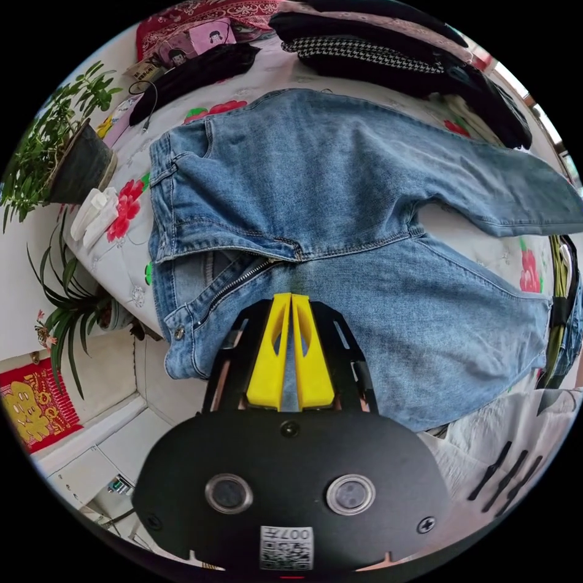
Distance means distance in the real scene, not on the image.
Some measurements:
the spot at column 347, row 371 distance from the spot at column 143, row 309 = 0.266 metres
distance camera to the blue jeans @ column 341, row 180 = 0.142 metres
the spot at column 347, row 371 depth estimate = 0.070 metres
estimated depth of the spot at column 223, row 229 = 0.150 metres
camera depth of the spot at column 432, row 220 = 0.160 metres
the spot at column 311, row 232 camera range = 0.153 metres
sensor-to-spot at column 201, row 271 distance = 0.177 metres
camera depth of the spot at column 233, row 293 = 0.155 metres
